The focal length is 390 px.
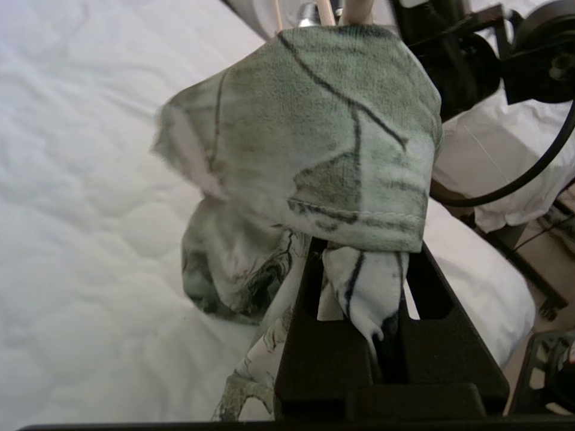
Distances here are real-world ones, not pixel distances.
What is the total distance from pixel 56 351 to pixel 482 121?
3.296 ft

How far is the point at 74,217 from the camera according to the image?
435 millimetres

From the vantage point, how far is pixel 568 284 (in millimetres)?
1501

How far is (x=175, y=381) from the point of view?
36.6 cm

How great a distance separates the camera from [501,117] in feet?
3.094

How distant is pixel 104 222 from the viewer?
44.0cm

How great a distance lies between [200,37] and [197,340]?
0.514 metres

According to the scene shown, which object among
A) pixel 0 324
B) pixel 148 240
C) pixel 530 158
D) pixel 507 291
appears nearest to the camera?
pixel 0 324

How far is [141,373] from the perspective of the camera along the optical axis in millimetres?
364

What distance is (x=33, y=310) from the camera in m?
0.368

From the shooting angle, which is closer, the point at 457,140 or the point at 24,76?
the point at 24,76

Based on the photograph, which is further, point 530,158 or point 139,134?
point 530,158

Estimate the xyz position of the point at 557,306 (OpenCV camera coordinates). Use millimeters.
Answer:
(1031, 350, 1366)

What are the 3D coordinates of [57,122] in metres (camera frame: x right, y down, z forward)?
(-0.279, -0.114, 0.501)

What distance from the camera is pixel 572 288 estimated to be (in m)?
1.490

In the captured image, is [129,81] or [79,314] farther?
[129,81]

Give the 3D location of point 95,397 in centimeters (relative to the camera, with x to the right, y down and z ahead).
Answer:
(-16.4, 15.7, 34.5)

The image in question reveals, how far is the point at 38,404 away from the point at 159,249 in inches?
6.68

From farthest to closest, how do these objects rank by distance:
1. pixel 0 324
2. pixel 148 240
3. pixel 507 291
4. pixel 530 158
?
pixel 530 158
pixel 507 291
pixel 148 240
pixel 0 324

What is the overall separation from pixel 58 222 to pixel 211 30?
437 mm

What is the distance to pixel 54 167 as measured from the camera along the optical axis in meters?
0.465

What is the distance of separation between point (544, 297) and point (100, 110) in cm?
159.0

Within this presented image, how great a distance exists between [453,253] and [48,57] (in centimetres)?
63.3
